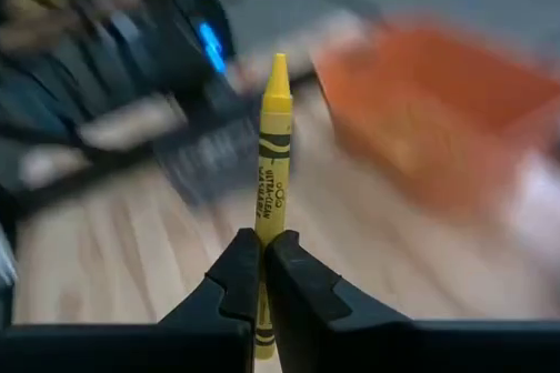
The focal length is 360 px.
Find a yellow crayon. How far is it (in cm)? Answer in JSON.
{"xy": [277, 107], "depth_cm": 9.1}
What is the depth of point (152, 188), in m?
0.598
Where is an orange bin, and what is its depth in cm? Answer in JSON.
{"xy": [445, 109], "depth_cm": 53.8}
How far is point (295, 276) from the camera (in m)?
0.077
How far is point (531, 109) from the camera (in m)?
0.418
